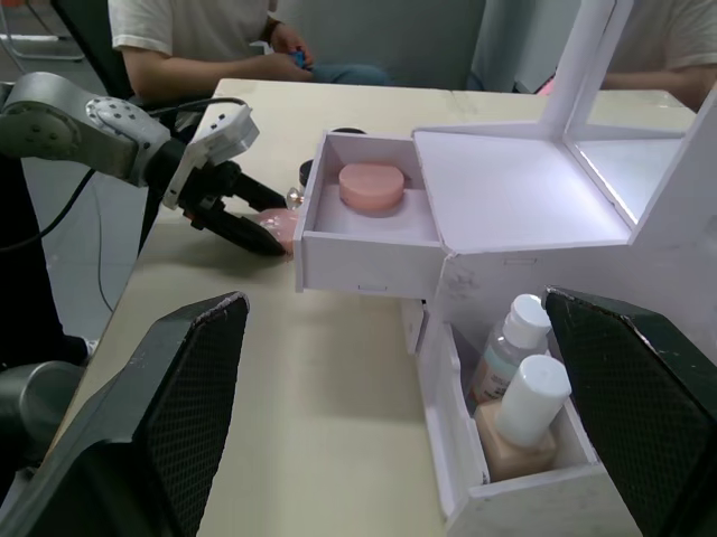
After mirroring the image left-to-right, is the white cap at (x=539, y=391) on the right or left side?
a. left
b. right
a. left
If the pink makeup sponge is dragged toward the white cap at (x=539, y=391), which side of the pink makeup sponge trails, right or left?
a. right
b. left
b. left
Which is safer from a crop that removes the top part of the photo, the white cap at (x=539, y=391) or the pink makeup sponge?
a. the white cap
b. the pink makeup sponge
a. the white cap
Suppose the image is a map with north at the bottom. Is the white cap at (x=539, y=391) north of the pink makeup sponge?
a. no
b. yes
b. yes
